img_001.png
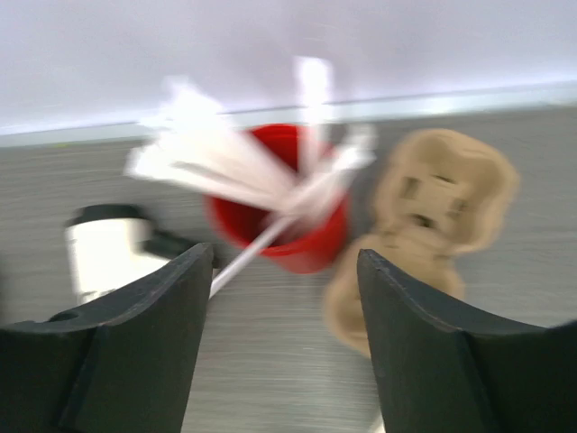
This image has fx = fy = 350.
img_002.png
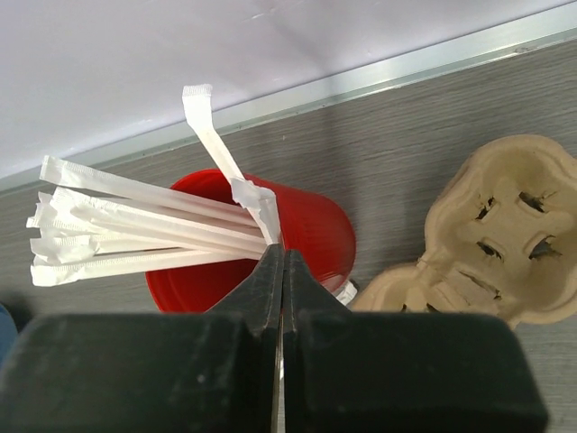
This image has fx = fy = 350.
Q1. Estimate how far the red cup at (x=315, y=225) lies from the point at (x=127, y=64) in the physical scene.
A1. Straight line: 22.8 cm.

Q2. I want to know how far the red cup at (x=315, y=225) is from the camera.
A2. Roughly 24.1 cm.

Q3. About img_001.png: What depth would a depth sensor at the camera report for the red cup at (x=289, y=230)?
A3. It's about 28.3 cm away.

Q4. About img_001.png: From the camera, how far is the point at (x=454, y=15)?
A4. Estimated at 32.5 cm.

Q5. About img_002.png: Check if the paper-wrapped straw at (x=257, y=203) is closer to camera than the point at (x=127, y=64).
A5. yes

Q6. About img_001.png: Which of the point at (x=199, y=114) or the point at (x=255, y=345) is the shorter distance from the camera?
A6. The point at (x=199, y=114) is closest.

